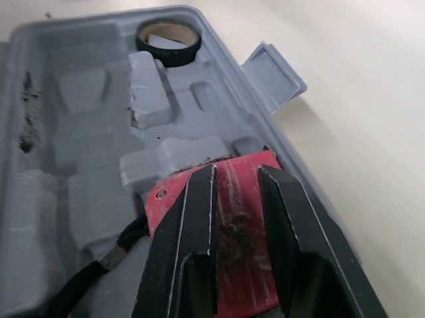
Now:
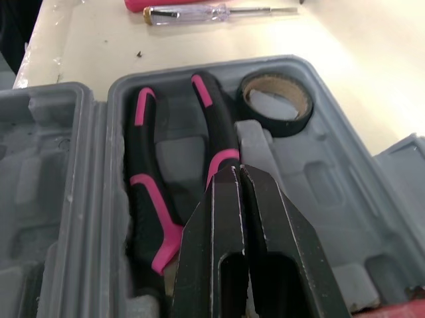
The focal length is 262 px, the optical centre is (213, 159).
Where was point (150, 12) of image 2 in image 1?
out of view
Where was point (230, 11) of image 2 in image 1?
out of view
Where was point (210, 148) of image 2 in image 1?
moved
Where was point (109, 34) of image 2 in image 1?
out of view
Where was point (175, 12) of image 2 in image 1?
out of view
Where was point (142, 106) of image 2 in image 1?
moved
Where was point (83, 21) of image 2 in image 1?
out of view
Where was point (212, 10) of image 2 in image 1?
out of view
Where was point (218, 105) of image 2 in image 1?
moved
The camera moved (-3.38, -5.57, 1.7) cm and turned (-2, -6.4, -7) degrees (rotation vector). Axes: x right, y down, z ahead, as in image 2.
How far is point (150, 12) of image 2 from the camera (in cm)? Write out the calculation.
Match in image 1: out of view, so can't triangulate
Depth by eye ≈ 20.1 cm
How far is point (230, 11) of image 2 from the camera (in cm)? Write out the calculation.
Match in image 1: out of view, so can't triangulate
Depth by eye ≈ 22.2 cm
